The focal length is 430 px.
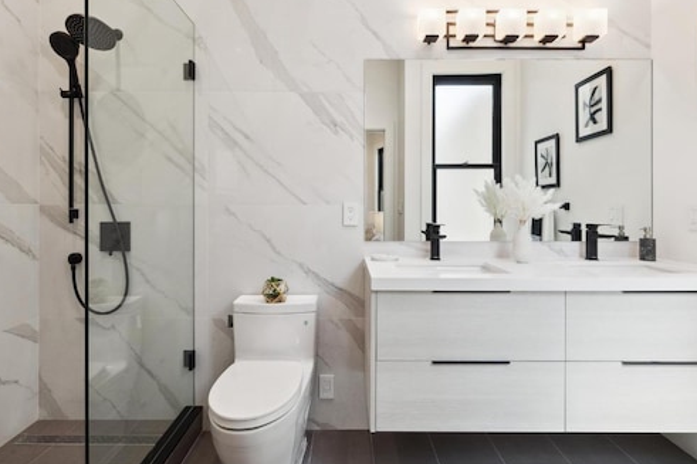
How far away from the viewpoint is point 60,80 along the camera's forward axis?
84.2 inches

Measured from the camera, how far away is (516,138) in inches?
85.4

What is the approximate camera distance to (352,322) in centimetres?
221

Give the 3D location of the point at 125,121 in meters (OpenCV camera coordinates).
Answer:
(-0.77, -0.38, 1.47)

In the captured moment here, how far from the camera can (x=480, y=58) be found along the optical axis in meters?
2.15

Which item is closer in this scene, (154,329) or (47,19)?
(154,329)

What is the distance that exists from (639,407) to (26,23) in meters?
3.17

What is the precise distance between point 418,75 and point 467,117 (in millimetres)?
326

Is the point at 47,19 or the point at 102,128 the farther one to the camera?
the point at 47,19

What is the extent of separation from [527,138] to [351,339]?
53.2 inches

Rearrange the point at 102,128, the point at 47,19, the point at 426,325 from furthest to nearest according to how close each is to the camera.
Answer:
the point at 47,19 > the point at 426,325 > the point at 102,128

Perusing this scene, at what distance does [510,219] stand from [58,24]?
249 cm

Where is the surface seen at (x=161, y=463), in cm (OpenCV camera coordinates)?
(-75, 93, 178)

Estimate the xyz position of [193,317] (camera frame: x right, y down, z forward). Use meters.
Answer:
(-0.78, 0.43, 2.19)

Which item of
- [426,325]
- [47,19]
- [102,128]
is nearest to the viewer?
[102,128]

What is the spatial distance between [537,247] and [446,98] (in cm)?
90

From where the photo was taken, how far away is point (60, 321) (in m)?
2.19

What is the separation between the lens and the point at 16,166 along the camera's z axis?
6.64 feet

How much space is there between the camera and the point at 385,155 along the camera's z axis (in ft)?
7.13

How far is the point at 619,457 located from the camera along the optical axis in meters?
1.98

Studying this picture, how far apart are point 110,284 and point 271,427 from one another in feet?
2.35

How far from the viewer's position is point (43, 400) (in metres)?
2.18

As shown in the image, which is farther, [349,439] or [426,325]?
[349,439]
